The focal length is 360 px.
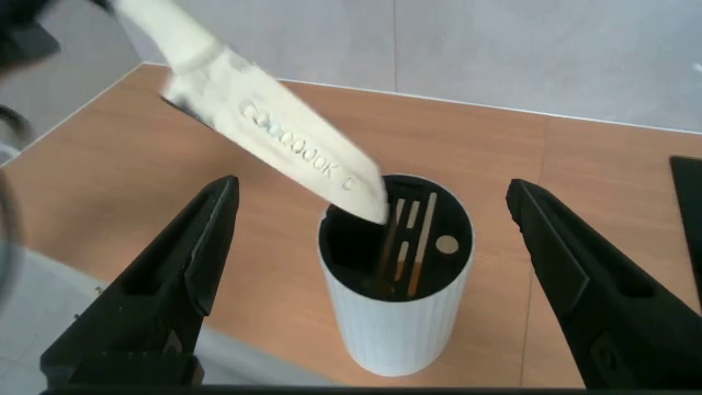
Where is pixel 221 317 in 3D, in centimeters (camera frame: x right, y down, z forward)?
(-18.4, 17.1, 51.6)

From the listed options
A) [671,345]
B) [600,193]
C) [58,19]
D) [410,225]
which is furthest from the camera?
[58,19]

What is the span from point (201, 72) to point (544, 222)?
17.7 cm

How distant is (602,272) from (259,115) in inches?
7.19

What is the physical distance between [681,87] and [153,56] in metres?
1.196

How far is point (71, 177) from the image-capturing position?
805 millimetres

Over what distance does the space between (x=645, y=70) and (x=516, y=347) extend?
494 mm

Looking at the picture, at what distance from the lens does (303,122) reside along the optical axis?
22.5cm

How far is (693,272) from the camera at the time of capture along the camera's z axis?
1.572 feet

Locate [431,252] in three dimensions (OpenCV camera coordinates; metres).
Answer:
(0.075, 0.048, 0.323)

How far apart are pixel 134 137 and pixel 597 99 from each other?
1002 mm

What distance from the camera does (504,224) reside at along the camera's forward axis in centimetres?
56.7

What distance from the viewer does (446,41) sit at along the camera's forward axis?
2.179 ft

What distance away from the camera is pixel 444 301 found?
31.7 centimetres

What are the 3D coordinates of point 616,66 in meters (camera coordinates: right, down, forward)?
(0.443, -0.220, 0.581)

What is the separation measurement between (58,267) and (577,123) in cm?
97.9

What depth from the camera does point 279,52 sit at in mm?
844

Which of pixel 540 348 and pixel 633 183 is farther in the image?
pixel 633 183

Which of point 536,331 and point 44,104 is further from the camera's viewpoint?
point 44,104

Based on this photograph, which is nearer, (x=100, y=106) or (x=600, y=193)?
(x=600, y=193)

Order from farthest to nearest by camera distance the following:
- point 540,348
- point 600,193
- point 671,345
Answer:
point 600,193
point 540,348
point 671,345

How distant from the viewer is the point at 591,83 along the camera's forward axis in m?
0.616

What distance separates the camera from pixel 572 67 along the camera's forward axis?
1.997ft
